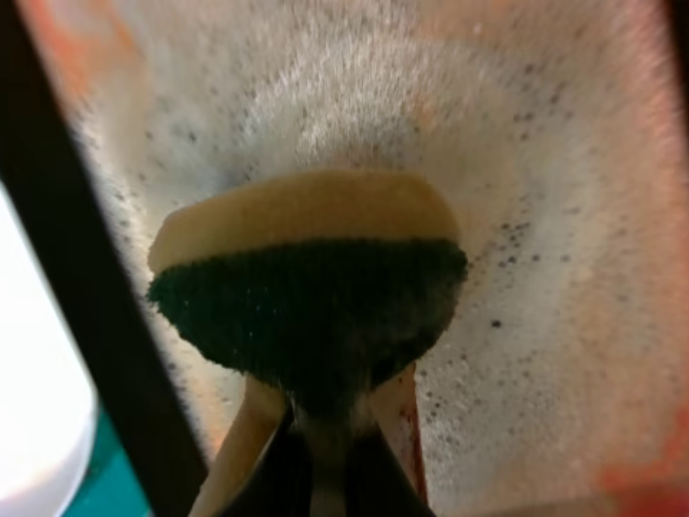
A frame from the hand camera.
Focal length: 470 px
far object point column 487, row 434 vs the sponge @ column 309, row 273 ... point column 487, row 434
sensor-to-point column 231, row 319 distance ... 7 cm
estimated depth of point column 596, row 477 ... 16 cm
